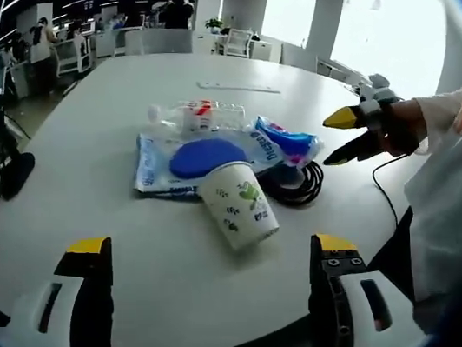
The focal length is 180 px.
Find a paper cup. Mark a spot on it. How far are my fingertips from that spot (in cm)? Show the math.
Where the fingertips would meet: at (207, 229), depth ~ 12.4 cm
Paper cup: at (232, 192), depth ~ 17.4 cm
Forward = object depth - fingertip depth = 17.4 - 12.4 = 5.0 cm
Right of the fingertips ~ 2.3 cm
Down from the fingertips ~ -1.8 cm
Total distance = sqrt(forward**2 + right**2 + down**2) = sqrt(5.0**2 + 2.3**2 + (-1.8)**2) = 5.8 cm
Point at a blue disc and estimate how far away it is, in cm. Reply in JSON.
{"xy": [201, 156], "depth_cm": 26.9}
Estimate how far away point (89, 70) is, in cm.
215.0
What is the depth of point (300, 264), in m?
0.172
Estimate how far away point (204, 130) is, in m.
0.319
